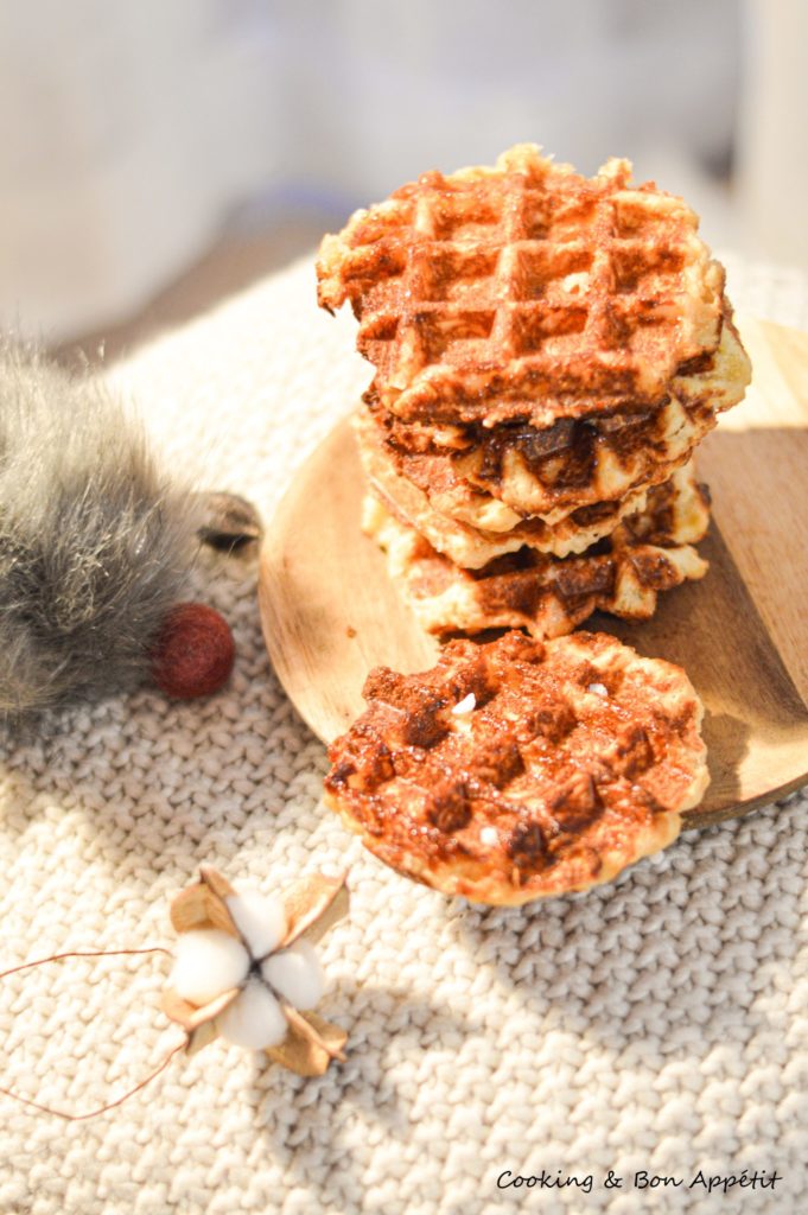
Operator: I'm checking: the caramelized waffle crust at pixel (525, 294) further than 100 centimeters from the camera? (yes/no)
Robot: No.
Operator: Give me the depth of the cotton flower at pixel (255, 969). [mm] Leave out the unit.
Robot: 442
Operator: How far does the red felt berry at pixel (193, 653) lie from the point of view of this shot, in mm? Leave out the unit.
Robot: 521
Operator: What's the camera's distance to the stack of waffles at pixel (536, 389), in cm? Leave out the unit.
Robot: 45.6
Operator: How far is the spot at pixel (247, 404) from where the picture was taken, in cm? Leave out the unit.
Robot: 60.9
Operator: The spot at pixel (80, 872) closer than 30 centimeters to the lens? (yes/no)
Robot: No.
